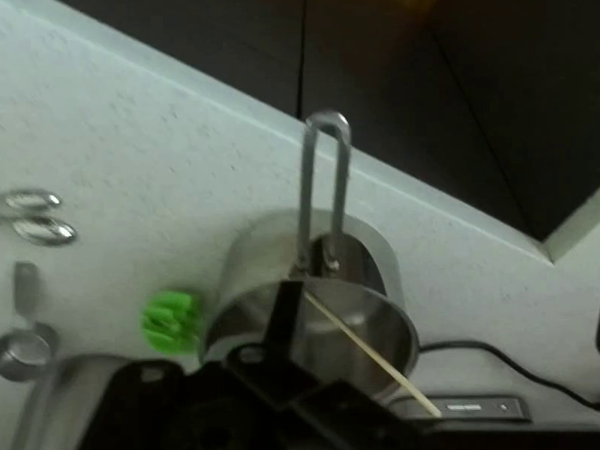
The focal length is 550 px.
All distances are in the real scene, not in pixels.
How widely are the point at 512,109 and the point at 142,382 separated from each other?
702mm

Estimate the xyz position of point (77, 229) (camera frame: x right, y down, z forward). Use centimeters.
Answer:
(-17.8, 0.4, 46.2)

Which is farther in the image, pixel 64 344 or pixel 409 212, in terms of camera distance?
pixel 64 344

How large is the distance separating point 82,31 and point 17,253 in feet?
0.664

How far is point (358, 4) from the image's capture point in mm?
958

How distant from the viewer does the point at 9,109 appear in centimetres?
39.9

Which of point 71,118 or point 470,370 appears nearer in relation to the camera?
point 71,118

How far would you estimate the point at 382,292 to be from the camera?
417 millimetres

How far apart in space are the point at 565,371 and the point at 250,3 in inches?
21.85

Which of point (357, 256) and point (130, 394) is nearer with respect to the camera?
point (130, 394)

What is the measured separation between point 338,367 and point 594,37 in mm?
467

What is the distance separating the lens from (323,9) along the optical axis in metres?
0.808

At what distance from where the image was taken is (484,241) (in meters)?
0.492

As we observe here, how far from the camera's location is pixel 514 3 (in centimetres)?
82.8

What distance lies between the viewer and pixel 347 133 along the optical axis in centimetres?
29.5

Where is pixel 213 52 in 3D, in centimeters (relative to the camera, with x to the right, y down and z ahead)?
(-7.5, -15.3, 50.0)

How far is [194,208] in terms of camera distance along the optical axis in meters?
0.450
